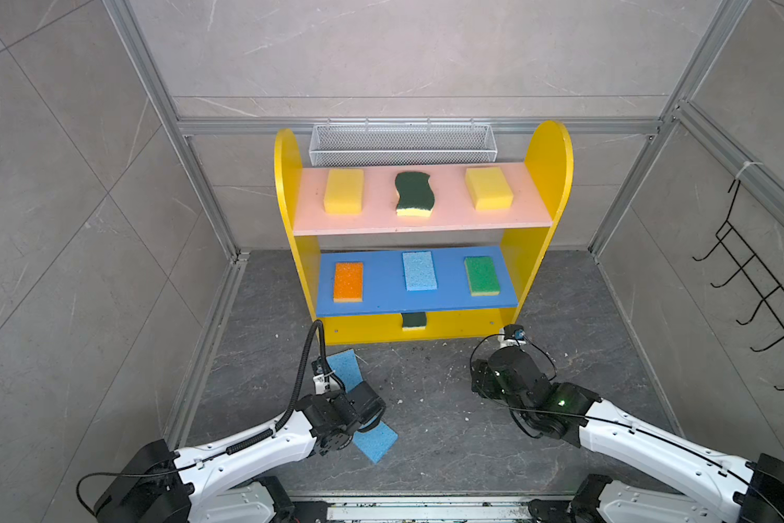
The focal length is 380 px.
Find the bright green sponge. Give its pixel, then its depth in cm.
(482, 279), 94.4 cm
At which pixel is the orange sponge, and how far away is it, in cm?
(348, 277), 94.7 cm
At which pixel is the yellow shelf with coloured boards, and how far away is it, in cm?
(416, 251), 100.7 cm
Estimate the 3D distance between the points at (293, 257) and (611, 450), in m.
0.614
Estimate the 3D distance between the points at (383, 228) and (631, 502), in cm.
60.0
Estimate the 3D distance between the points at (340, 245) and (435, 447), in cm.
68.9
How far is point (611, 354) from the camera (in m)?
0.995
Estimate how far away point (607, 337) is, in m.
1.032
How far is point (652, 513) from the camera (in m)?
0.554
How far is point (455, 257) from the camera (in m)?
0.997
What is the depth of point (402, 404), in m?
0.908
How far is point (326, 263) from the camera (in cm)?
100.4
